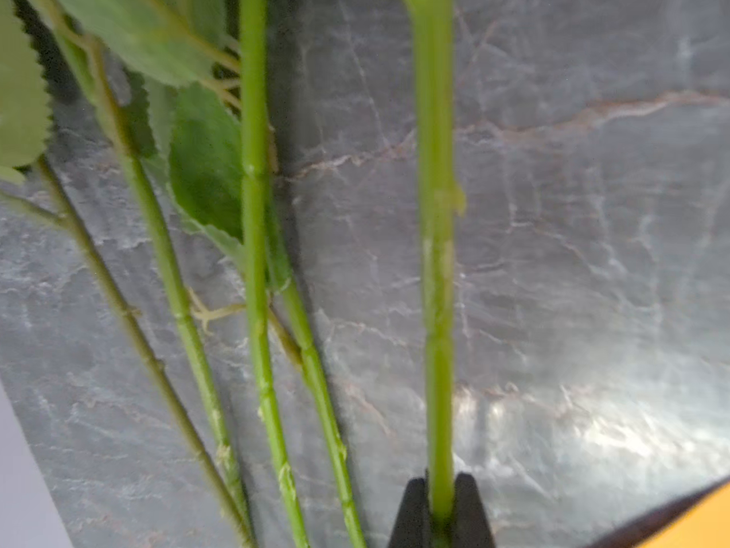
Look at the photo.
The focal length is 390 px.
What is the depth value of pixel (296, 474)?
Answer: I'd estimate 5.8 in.
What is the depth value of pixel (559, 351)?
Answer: I'd estimate 3.6 in.
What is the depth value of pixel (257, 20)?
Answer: I'd estimate 3.5 in.
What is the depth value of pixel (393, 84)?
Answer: I'd estimate 3.5 in.
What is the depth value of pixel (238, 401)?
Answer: I'd estimate 5.7 in.
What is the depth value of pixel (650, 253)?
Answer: I'd estimate 3.0 in.
